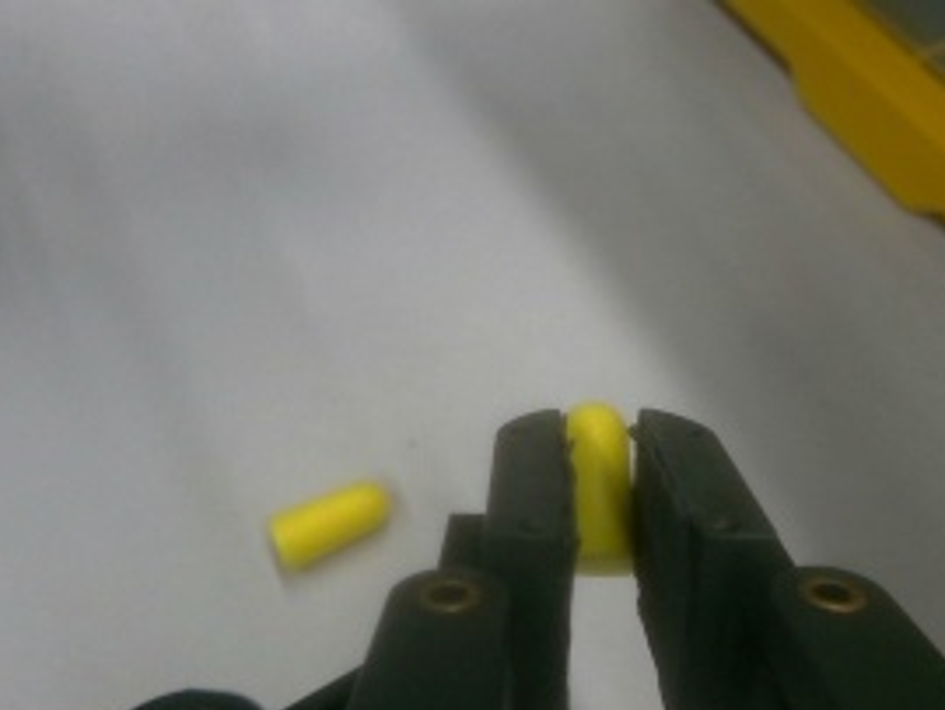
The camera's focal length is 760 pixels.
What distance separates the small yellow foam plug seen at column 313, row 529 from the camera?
15.4 centimeters

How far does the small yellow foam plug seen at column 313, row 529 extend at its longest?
2.4 centimeters

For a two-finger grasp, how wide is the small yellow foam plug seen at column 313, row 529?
1.2 centimeters

